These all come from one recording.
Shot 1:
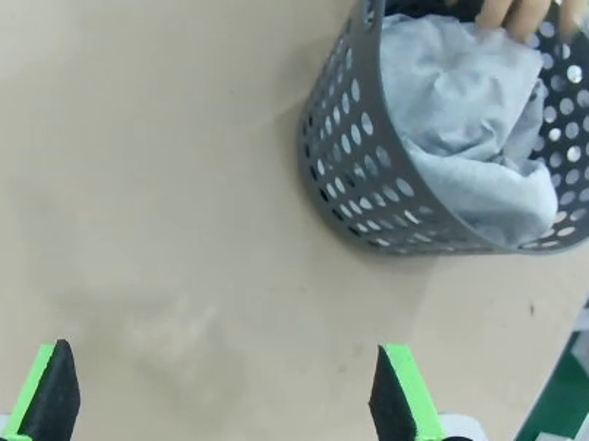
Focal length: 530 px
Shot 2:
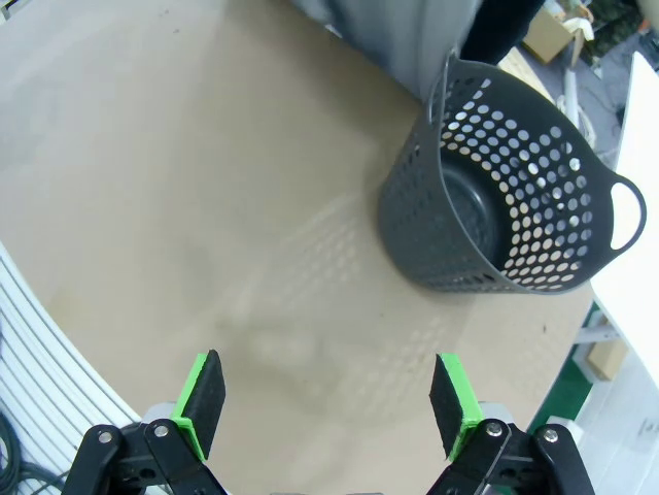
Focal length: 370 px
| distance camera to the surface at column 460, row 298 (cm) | 48.9 |
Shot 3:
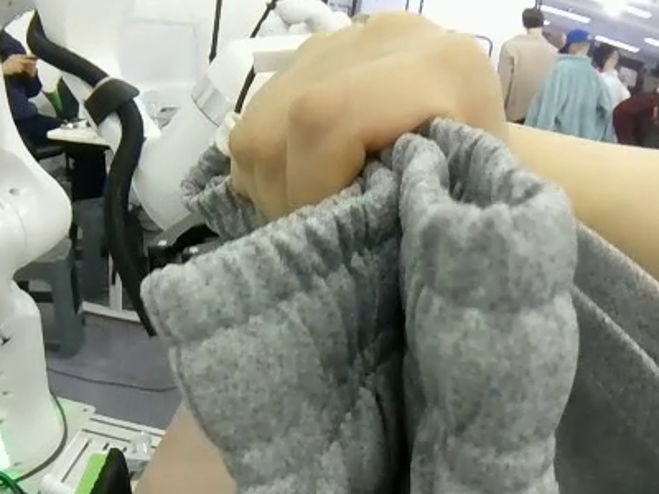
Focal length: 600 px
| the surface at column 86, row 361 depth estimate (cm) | 220.6 |
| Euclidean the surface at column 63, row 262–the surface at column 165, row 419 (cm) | 71.2 |
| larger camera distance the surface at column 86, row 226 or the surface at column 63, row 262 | surface at column 86, row 226 |
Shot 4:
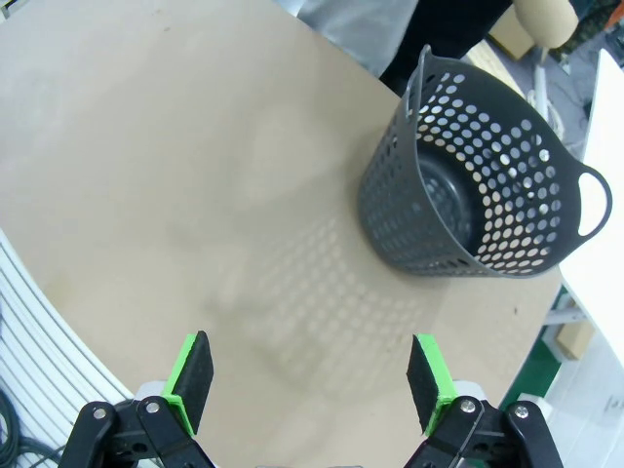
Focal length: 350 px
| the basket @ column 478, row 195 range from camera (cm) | 48.0 |
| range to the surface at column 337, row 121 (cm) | 50.7 |
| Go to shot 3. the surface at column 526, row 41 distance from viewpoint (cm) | 398.2 |
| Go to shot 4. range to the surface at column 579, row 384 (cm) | 117.8 |
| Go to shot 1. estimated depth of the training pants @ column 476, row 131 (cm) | 39.5 |
